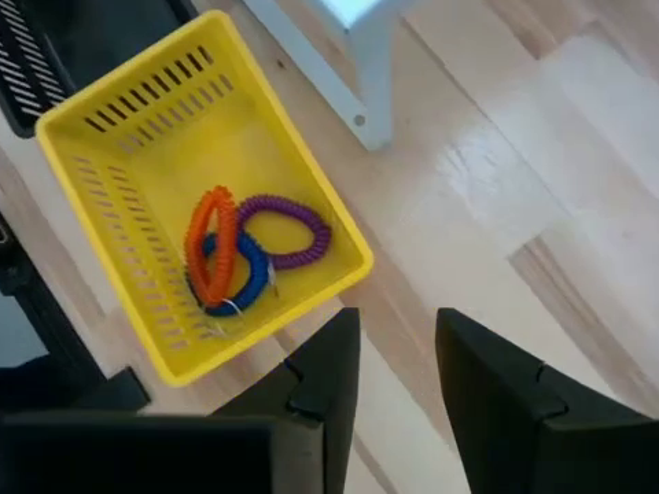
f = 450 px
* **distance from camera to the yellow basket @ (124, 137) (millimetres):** 267
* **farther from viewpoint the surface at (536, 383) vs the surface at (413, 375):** surface at (413, 375)
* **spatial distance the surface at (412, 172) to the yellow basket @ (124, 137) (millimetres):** 169
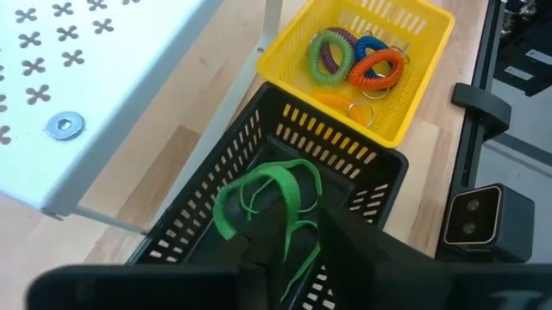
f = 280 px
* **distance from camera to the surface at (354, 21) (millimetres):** 281
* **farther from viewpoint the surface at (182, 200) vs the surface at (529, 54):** surface at (529, 54)
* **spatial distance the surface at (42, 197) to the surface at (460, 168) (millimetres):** 291
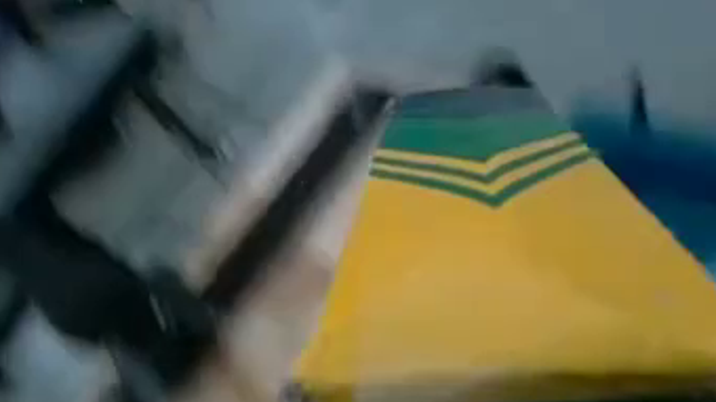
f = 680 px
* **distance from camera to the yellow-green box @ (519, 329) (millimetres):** 53
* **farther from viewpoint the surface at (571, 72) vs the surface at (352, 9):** surface at (352, 9)
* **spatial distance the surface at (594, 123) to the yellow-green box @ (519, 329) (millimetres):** 502
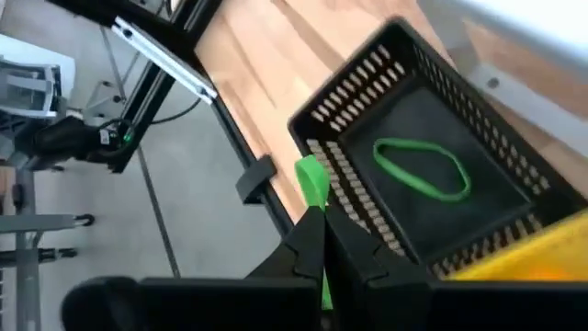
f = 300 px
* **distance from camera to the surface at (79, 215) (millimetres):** 2853
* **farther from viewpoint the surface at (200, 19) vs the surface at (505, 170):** surface at (200, 19)
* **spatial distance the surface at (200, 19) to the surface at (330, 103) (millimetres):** 305
